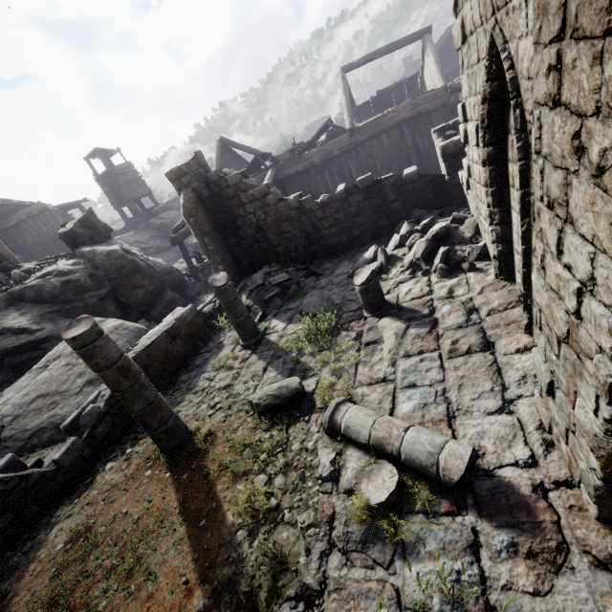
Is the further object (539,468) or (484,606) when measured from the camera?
(539,468)

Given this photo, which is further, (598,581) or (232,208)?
(232,208)

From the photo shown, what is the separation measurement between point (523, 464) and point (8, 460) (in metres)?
8.86

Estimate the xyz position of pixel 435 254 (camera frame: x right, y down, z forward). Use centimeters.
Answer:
(342, -135, 808)

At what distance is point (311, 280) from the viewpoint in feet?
36.6

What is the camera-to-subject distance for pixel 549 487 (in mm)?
3387

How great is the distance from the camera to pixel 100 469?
21.7 ft

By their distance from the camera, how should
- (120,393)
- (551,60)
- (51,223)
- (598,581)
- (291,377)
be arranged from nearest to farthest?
(551,60) < (598,581) < (120,393) < (291,377) < (51,223)

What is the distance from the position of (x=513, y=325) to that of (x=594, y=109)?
452 cm

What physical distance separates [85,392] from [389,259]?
1001cm

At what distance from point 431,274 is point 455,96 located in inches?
437

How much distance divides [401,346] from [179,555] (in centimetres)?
498

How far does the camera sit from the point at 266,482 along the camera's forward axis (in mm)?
4789

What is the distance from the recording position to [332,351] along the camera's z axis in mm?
7129

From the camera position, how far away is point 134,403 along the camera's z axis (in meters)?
5.48

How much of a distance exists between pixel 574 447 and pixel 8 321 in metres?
18.0

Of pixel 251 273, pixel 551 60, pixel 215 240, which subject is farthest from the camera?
pixel 251 273

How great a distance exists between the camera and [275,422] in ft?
19.6

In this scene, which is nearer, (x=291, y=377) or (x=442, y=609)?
(x=442, y=609)

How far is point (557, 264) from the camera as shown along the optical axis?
8.04 feet

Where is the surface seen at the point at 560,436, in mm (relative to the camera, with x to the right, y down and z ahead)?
(2809, 1439, 3373)

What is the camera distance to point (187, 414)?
7.31m

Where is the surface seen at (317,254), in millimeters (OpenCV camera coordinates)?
(506, -2166, 12953)
